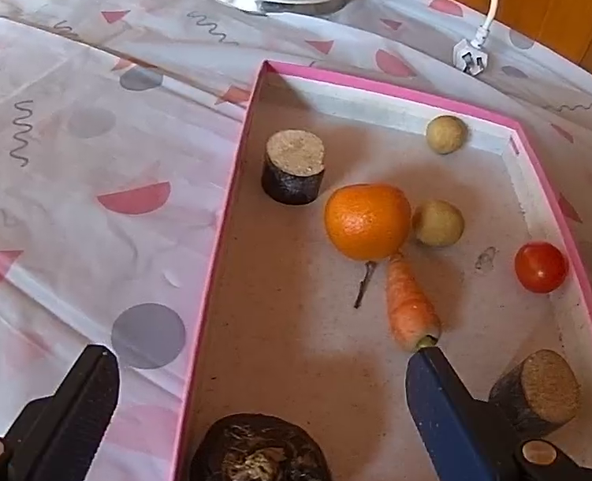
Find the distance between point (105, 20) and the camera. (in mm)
~360 millimeters
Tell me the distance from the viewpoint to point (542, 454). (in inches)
~2.8 inches
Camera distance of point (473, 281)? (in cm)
~24.4 centimeters
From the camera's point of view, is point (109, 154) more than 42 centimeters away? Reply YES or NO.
NO
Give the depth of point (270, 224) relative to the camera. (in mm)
~241 millimeters
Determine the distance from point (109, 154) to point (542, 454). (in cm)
~25.3 centimeters
